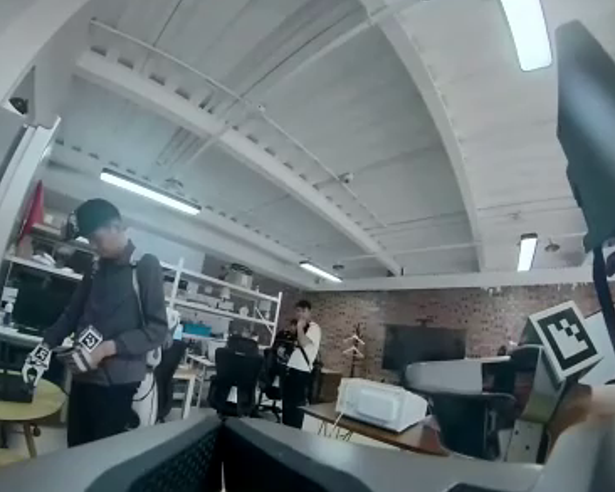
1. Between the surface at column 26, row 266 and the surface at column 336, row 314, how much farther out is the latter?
3.69 m
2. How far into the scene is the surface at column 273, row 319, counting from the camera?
4.38 m
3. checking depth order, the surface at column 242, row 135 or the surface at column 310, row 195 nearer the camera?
the surface at column 242, row 135
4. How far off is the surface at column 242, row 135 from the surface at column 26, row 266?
2.66 m
